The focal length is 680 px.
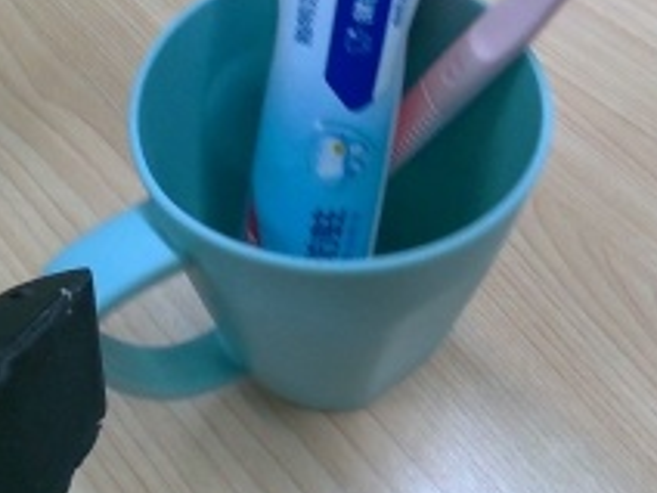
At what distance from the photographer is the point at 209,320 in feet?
0.733

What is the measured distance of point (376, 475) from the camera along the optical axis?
19.7 centimetres

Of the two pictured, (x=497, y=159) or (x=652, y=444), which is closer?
(x=497, y=159)

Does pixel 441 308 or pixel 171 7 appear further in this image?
pixel 171 7

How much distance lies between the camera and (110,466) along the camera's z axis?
0.199 metres

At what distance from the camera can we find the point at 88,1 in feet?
1.013

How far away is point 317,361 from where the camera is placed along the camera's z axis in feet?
0.532

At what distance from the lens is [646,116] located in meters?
0.271

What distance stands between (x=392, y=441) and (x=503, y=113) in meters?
0.103

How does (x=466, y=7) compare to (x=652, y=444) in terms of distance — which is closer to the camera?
(x=466, y=7)

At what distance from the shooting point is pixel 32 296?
8.1 cm

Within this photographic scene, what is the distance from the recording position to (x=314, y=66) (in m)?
0.135

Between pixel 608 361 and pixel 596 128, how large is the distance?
10.0cm

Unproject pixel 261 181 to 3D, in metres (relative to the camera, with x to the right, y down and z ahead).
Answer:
(-0.015, -0.015, 0.155)

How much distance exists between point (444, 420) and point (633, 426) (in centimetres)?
5.8

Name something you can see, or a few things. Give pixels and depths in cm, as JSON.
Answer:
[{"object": "brush", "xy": [525, 17], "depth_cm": 14.0}, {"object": "mug", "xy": [342, 274], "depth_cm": 11.8}, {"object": "tube", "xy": [342, 75], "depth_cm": 13.5}]

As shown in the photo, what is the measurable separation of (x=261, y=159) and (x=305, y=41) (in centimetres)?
3.1

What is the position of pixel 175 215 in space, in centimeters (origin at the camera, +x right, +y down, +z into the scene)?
(-2.8, -0.6, 12.4)
